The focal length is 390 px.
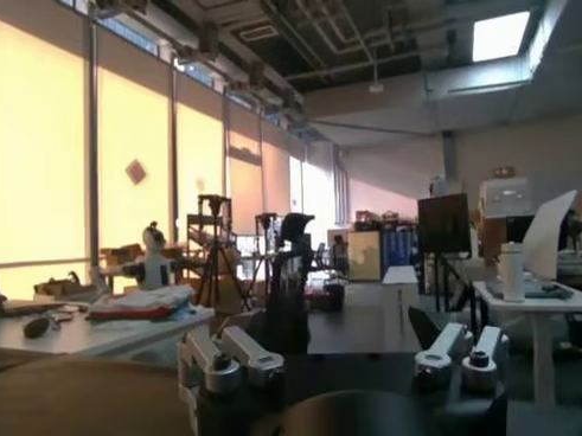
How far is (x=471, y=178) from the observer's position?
7.646 meters

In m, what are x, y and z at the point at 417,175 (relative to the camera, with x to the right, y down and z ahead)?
(2.653, -0.877, 8.004)

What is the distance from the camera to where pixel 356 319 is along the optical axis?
4.744 metres

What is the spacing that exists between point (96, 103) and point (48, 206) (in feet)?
4.321

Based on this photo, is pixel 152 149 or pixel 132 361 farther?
pixel 152 149

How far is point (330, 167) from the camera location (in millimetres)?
8496

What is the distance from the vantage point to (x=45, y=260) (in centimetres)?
406.7

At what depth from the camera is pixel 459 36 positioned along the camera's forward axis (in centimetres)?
558.3

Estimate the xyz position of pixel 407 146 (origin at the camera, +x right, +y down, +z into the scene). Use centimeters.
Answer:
(245.5, -150.8, 810.5)

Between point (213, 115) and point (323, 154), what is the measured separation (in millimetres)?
2901

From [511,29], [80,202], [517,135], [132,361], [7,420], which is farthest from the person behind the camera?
[517,135]

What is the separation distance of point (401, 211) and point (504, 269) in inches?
277.27

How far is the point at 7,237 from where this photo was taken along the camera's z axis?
12.416ft

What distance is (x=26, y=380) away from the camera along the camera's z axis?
0.763 m

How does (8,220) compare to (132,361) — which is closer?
(132,361)

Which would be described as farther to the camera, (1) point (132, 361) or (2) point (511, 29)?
(2) point (511, 29)

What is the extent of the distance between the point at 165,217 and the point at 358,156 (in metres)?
4.562

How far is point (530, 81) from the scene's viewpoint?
231.23 inches

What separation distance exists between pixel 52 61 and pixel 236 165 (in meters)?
3.155

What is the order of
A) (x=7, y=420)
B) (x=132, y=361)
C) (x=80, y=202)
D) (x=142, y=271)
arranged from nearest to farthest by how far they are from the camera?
(x=7, y=420)
(x=132, y=361)
(x=142, y=271)
(x=80, y=202)

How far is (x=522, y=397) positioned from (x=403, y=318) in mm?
1679

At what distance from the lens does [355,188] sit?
8462mm

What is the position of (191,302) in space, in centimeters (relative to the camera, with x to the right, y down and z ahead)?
(-35.6, 30.5, 143.0)
